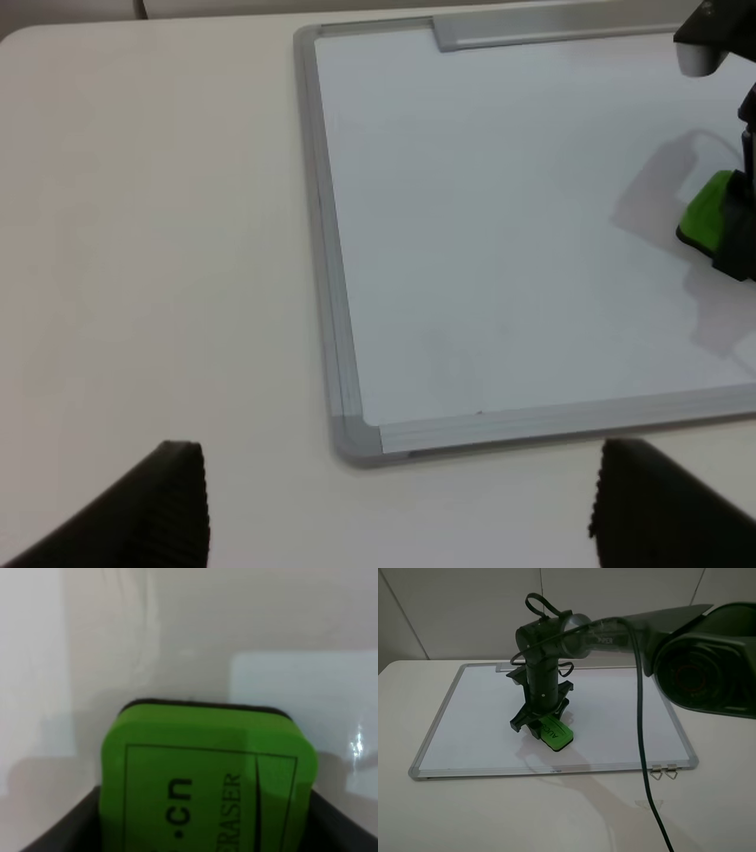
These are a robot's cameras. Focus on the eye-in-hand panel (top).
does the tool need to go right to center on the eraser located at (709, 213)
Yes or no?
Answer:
Yes.
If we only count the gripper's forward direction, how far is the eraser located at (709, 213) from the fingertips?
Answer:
Approximately 0.299 metres.
